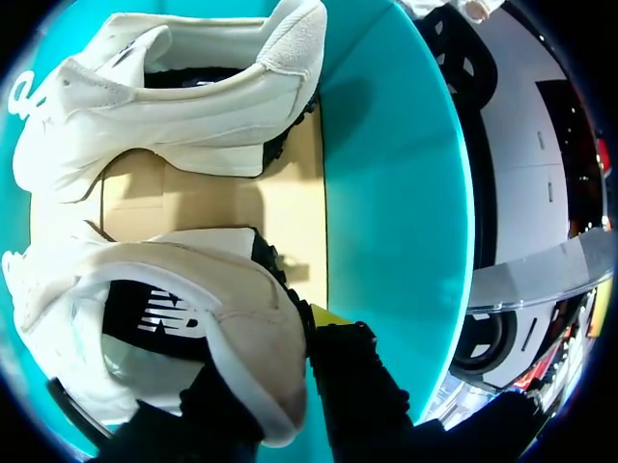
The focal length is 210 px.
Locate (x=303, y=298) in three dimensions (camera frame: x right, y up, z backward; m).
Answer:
(0.001, -0.064, -0.185)

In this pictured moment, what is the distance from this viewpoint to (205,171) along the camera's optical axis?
5.62 inches

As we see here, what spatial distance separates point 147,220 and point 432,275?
0.20 m

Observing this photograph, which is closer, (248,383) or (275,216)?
(248,383)

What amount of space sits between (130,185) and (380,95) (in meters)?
0.20

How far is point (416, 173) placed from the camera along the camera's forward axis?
0.308 ft

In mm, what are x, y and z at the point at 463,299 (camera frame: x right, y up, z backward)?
(74, -32, -69)

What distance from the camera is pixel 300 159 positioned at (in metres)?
0.18

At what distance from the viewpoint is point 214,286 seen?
7.1 cm

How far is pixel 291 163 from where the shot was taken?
178mm

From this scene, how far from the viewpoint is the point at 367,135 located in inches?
5.03

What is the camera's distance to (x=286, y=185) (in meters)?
0.18

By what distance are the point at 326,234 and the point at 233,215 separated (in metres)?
0.09

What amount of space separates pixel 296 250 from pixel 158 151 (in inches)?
5.50

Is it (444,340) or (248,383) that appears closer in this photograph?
(248,383)

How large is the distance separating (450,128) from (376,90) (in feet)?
0.22

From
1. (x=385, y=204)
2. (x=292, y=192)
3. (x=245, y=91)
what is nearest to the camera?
(x=245, y=91)

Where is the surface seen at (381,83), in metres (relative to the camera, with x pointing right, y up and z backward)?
(0.054, 0.100, -0.104)

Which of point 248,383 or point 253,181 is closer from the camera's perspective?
point 248,383

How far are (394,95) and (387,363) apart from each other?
17.5cm

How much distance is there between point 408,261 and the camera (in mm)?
102

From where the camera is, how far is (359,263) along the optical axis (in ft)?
0.48

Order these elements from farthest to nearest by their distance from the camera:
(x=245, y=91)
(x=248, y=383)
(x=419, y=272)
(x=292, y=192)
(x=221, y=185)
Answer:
(x=292, y=192) > (x=221, y=185) > (x=419, y=272) > (x=245, y=91) > (x=248, y=383)
